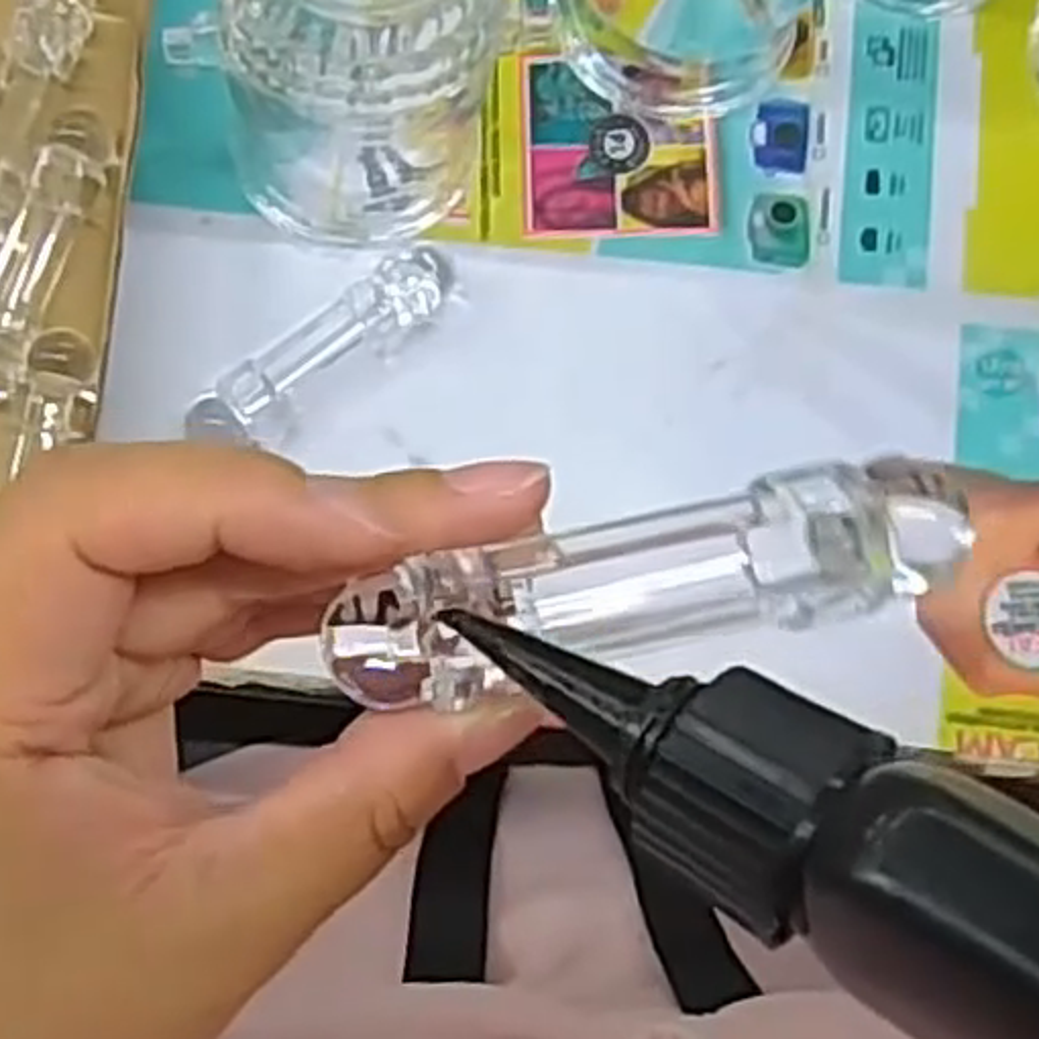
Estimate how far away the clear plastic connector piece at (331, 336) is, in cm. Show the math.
Opposite edges: (200, 439), (438, 248)
Real size ≈ 9.4 cm
Size in the image = √((438 - 200)² + (439 - 248)²) = 305 px
Focal length ≈ 1320 px
Depth = focal length · real size / size in the image = 1320 · 9.4 / 305 = 40.7 cm
